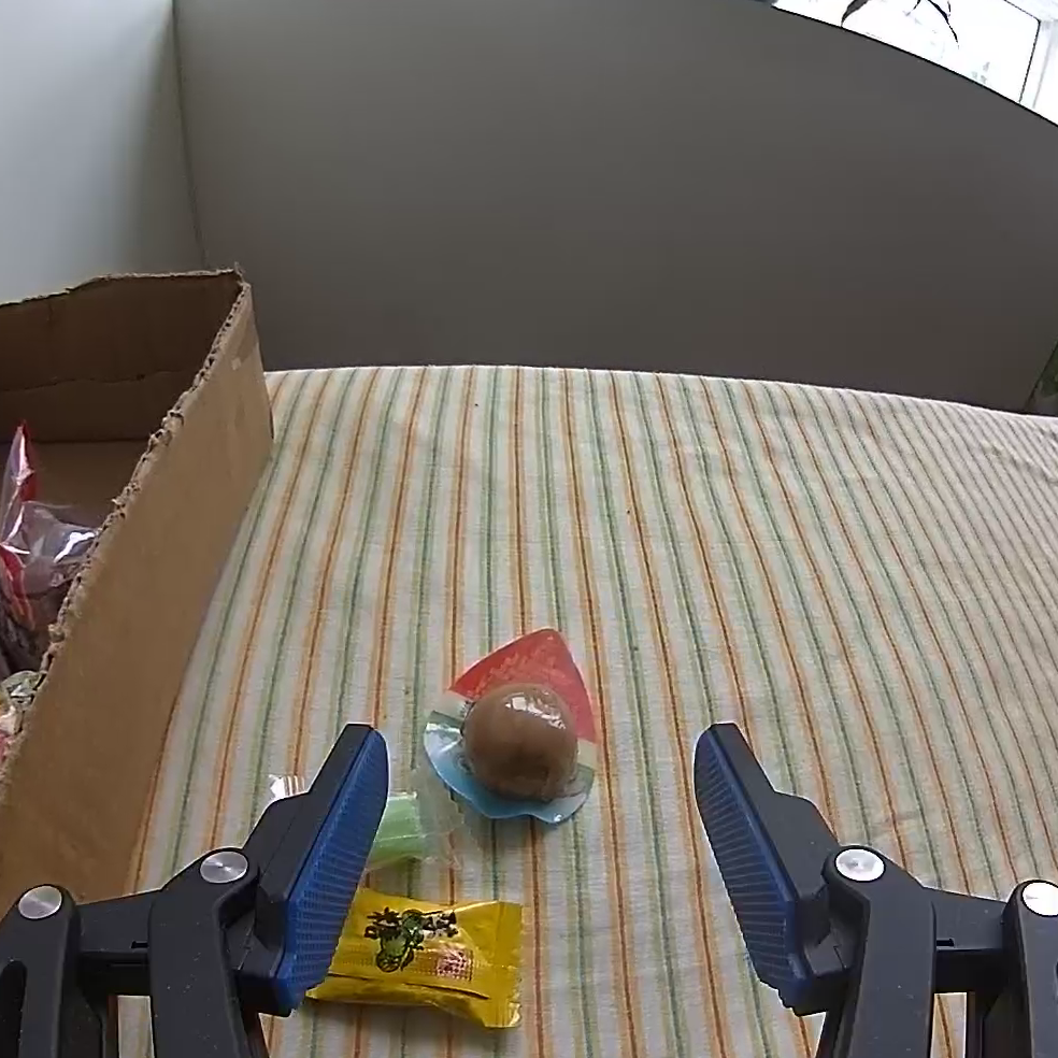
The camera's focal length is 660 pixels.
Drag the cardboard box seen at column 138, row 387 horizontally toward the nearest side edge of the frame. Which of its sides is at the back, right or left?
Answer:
Right.
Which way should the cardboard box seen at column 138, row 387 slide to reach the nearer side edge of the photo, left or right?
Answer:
Left.
